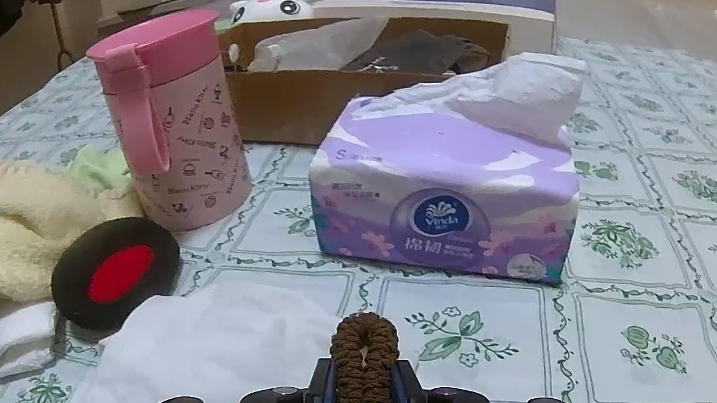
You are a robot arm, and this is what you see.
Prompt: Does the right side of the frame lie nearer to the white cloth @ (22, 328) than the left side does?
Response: no

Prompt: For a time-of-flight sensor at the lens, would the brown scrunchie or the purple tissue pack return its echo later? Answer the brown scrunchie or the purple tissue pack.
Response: the purple tissue pack

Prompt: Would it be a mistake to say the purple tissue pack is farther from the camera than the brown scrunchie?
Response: no

